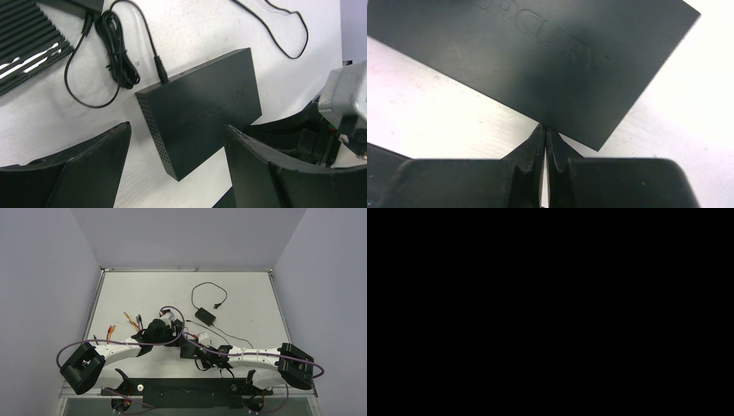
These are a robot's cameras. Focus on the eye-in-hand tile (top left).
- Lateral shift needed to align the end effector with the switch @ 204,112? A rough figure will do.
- right by 3 centimeters
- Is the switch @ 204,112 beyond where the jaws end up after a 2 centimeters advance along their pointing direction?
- yep
